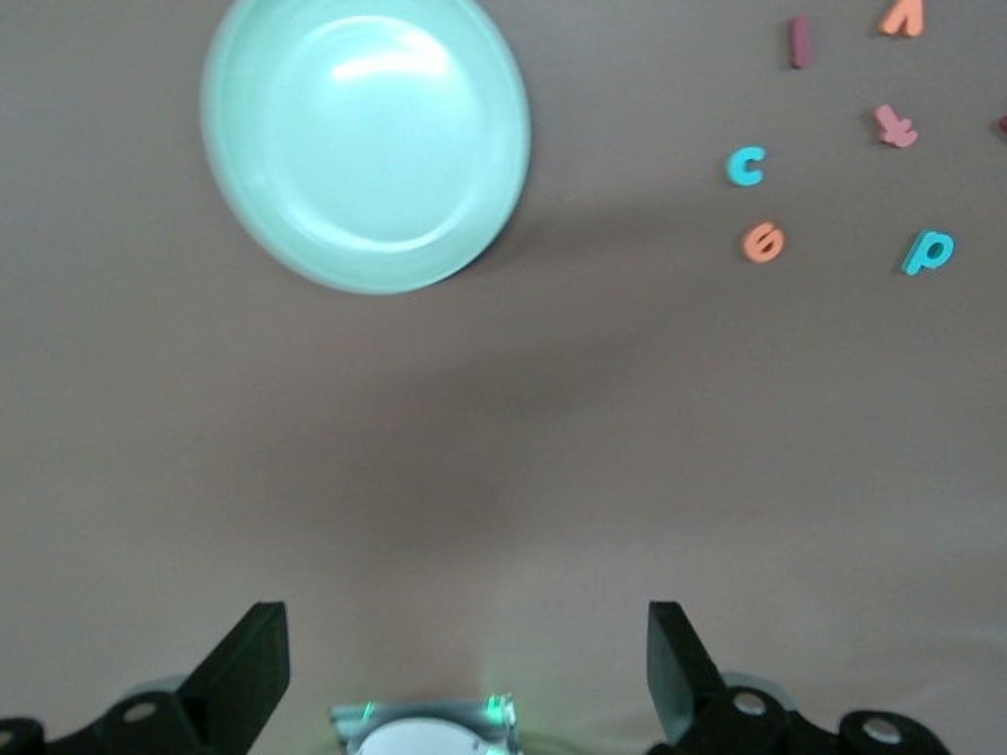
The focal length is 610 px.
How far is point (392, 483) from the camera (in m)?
0.51
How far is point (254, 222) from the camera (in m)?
0.40
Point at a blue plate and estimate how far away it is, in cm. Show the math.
Pixel: (368, 126)
Edge pixels: (206, 147), (529, 147)
Size in the image = 529 − 206 = 323 px
Real size ≈ 20.2 cm
Depth = focal length × real size / size in the image = 610 × 20.2 / 323 = 38.1 cm
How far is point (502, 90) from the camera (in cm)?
36.9
